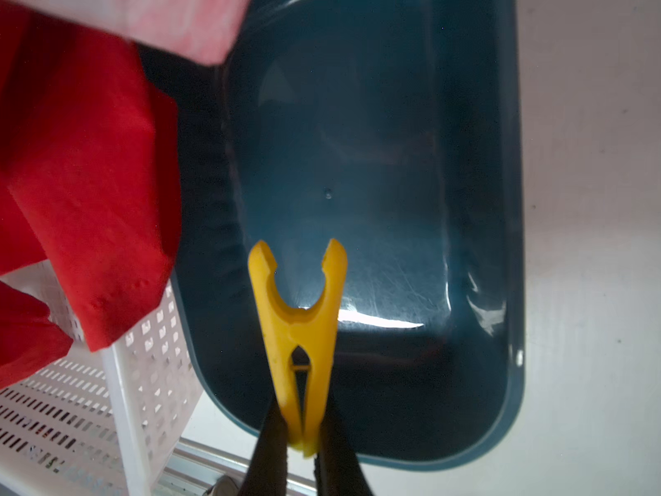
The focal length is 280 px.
Q1. Quick one: depth of the yellow clothespin located at (x=298, y=327)?
A1. Approx. 7.7 cm.

Q2. Less than 16 cm from the camera: is that where the dark blue bin located at (x=514, y=257) is? Return a boolean.
A2. True

Q3. Which sits closer to the camera, the surface at (x=242, y=118) or the surface at (x=389, y=421), in this frame?
A3. The surface at (x=389, y=421).

Q4. How far away from the viewer does the surface at (x=339, y=70) sit?
A4. Approx. 16.1 cm.

Q5. I'd like the distance from the camera to the surface at (x=467, y=292).
A5. Approx. 16.2 cm.

Q6. Judge whether the surface at (x=277, y=315) lies more than 10 cm away from the camera. Return a boolean.
A6. False

